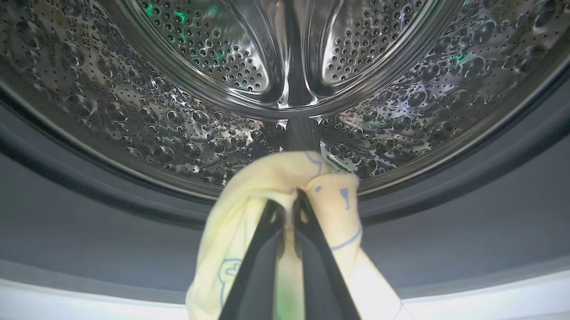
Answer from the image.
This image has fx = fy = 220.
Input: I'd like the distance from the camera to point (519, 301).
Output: approximately 0.148 m
